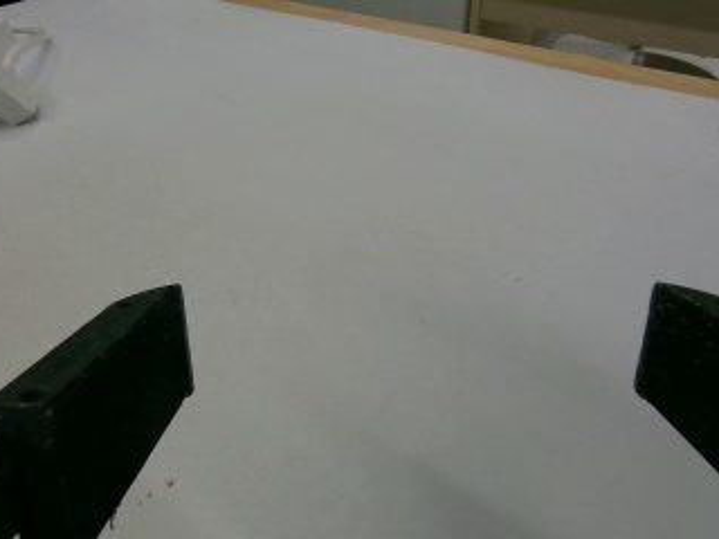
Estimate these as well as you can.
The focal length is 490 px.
Looking through the camera, the plug at (1, 99) is about 31.1 cm away.
The distance from the camera to point (162, 81) is 37.1 cm.
The distance from the plug at (1, 99) to point (610, 30) is 137.9 cm.
